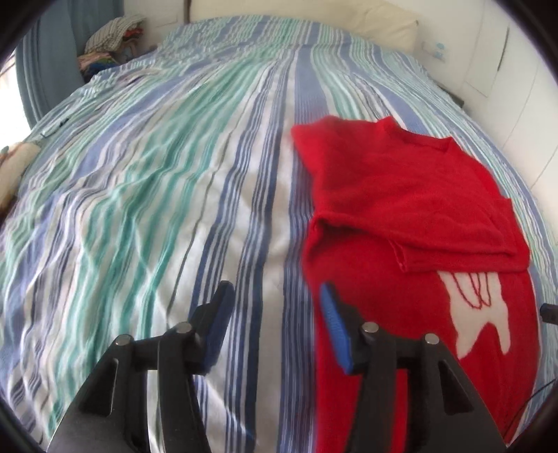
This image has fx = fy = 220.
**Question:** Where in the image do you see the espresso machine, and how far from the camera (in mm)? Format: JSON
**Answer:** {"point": null, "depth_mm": null}

**Question:** Range to point (125, 260) (mm)? Format: JSON
**Answer:** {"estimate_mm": 135}

**Question:** Give the pixel coordinates of a striped bed. Format: JSON
**Answer:** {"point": [157, 181]}

**Question:** From this vantage point, how far off is point (428, 252) (mm)? Format: JSON
**Answer:** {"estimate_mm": 154}

